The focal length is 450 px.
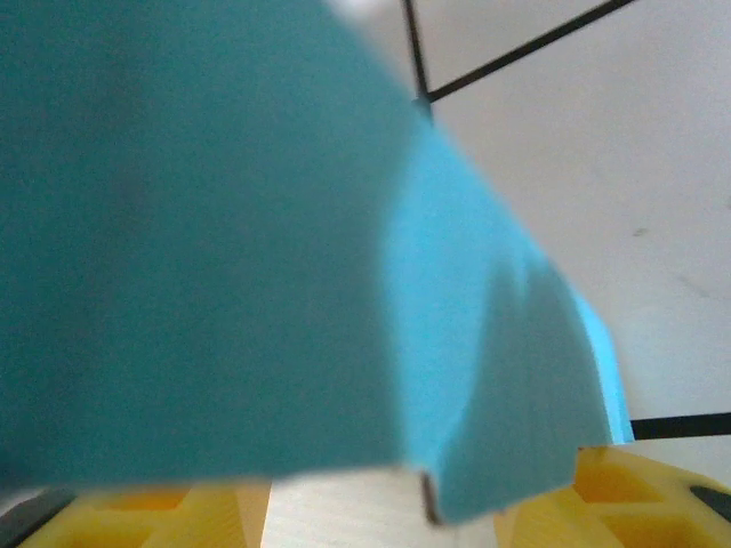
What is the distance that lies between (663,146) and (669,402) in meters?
0.056

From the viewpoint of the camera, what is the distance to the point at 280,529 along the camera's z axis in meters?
0.140

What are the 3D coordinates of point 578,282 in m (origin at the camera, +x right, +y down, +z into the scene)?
(0.050, 0.001, 0.105)

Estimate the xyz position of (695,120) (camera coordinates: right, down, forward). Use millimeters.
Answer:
(72, -35, 98)

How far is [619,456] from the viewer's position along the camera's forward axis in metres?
0.072

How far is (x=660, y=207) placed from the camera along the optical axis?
0.322ft

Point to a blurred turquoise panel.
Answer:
[205,228]

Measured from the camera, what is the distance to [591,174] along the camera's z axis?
10.8 cm

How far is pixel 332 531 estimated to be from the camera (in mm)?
129

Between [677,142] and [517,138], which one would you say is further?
[517,138]

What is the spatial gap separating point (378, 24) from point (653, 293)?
0.126 m

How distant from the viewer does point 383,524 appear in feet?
0.396

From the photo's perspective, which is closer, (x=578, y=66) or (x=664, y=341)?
(x=664, y=341)

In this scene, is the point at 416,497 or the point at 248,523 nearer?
the point at 248,523

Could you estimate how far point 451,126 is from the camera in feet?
0.437

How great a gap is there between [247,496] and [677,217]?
0.103 m

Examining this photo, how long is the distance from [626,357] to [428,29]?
0.115m

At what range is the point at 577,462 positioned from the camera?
72 mm
